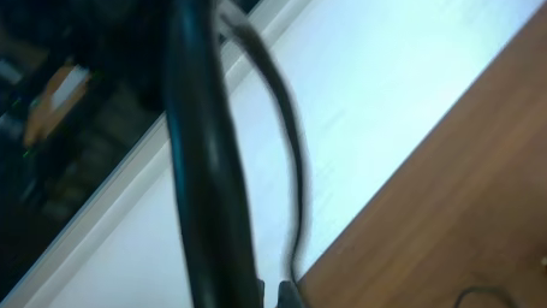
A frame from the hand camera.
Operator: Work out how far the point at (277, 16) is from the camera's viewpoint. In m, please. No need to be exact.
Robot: It's about 0.51 m away.
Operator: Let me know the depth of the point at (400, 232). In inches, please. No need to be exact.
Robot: Somewhere near 26 in.
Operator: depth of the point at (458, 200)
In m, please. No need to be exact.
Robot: About 0.62 m.
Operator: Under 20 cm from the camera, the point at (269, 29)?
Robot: No
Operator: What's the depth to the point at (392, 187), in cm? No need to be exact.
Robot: Roughly 71 cm from the viewpoint.
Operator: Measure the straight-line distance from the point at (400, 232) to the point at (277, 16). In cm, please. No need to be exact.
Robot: About 40 cm, straight-line.
